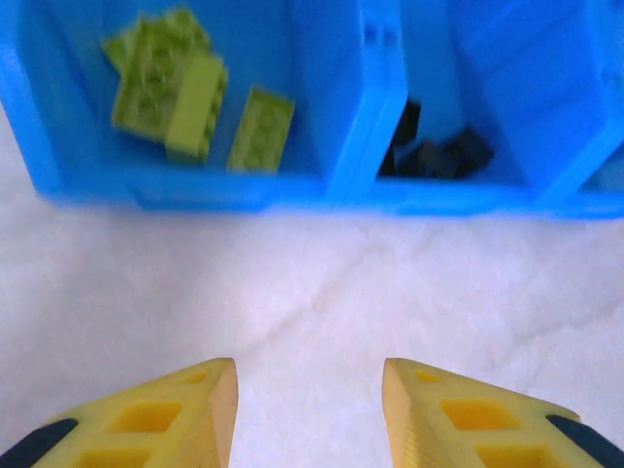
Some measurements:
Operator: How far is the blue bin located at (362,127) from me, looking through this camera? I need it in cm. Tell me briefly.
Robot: The blue bin located at (362,127) sits about 17.5 cm away.
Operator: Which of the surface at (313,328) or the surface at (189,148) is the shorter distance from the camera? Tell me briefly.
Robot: The surface at (189,148) is closer.
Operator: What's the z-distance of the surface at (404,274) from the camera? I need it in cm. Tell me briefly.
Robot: Somewhere near 28.4 cm.
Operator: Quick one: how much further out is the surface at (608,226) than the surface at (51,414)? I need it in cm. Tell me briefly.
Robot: 15.6 cm.
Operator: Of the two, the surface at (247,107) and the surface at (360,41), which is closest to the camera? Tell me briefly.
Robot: That would be the surface at (360,41).
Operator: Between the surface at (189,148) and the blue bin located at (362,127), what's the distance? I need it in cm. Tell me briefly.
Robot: 9.9 cm
